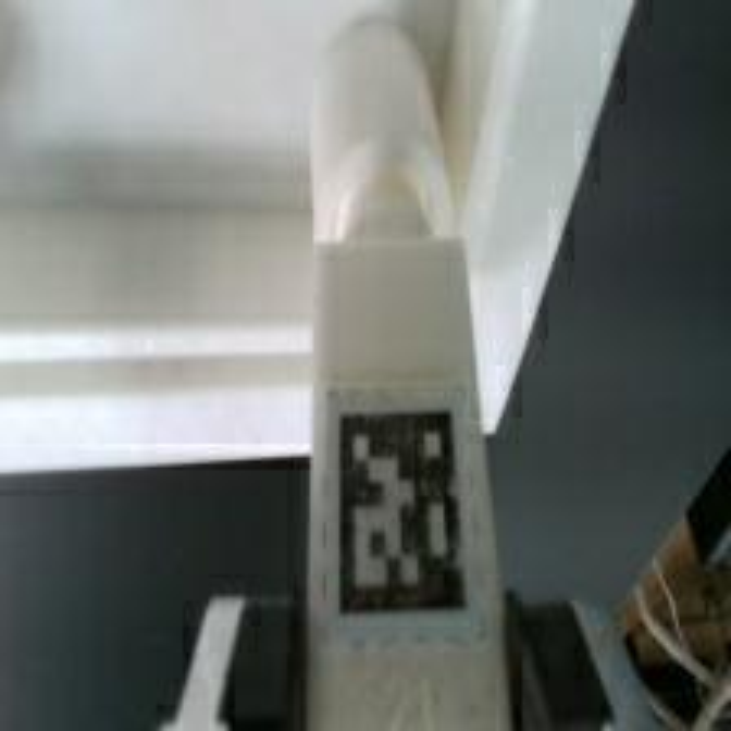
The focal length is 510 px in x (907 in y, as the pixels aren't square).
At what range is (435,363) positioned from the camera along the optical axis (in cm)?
8.1

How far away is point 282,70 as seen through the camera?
0.441 feet

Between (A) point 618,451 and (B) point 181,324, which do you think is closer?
(B) point 181,324

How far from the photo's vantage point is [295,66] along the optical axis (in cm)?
13.4

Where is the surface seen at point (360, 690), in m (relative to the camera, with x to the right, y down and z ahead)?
(-0.001, 0.025, 0.070)

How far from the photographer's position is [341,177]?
105mm

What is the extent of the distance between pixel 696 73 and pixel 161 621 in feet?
0.870

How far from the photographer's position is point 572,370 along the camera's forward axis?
0.685 ft

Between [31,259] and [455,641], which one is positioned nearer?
[455,641]

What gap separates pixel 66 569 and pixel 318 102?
0.608 ft

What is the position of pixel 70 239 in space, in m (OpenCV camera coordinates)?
(-0.082, -0.018, 0.142)

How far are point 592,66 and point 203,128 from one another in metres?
0.097

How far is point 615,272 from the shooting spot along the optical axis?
185mm

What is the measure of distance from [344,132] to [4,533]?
0.191m

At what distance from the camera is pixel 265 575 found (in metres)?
0.259

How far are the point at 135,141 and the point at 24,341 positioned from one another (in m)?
0.040

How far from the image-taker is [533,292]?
0.144 metres

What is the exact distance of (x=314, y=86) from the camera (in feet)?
0.444

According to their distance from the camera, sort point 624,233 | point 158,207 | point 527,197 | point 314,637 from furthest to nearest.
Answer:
point 624,233, point 158,207, point 527,197, point 314,637

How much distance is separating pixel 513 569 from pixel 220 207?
0.205 meters

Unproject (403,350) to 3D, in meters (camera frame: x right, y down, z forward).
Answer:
(0.005, -0.001, 0.081)

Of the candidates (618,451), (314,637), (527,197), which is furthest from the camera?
(618,451)

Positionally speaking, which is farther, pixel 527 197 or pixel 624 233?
pixel 624 233
